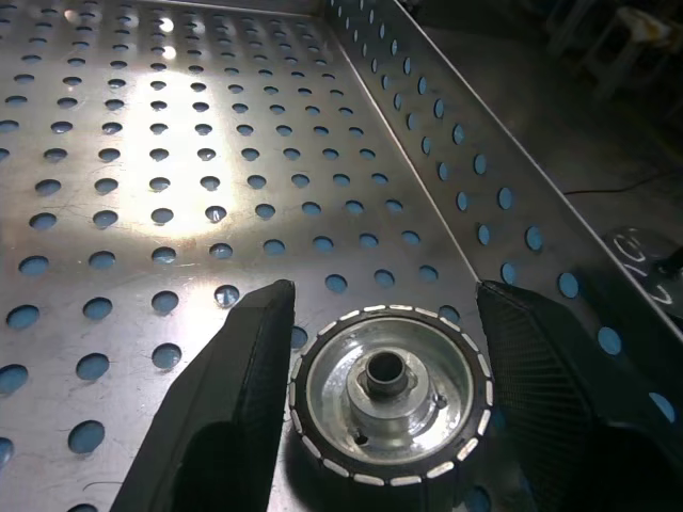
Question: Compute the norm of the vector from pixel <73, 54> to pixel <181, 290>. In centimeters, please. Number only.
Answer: 13.1

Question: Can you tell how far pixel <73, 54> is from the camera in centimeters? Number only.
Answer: 17.3

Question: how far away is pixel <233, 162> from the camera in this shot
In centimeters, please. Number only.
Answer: 15.1

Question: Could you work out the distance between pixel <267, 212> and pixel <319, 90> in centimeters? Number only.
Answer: 8.4

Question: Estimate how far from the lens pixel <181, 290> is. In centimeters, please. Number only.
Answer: 11.6

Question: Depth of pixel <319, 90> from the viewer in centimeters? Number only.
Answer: 19.3

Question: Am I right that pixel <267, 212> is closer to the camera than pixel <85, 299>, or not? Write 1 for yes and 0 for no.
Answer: 0

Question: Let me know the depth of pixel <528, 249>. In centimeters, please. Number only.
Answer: 11.5

